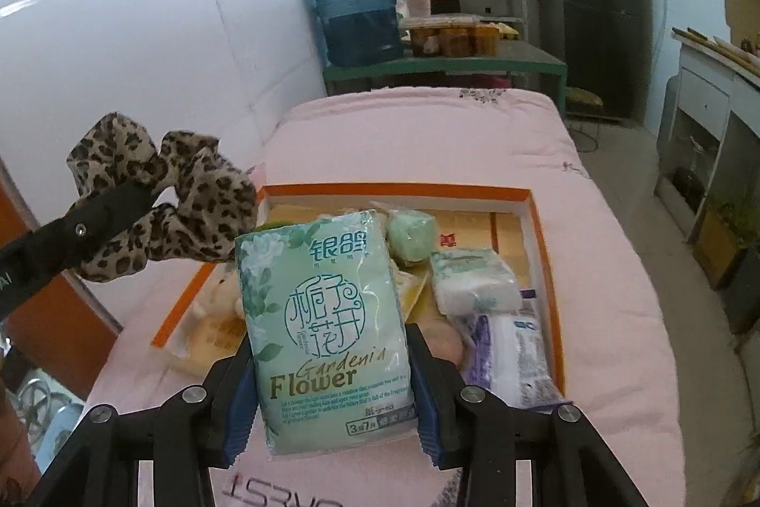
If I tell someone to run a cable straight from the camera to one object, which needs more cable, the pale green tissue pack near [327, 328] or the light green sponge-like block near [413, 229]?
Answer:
the light green sponge-like block
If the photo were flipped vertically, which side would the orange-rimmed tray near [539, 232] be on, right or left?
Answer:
right
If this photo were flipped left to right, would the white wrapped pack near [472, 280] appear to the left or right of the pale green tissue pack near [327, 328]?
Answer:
left
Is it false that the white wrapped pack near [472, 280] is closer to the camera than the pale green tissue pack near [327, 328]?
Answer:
yes
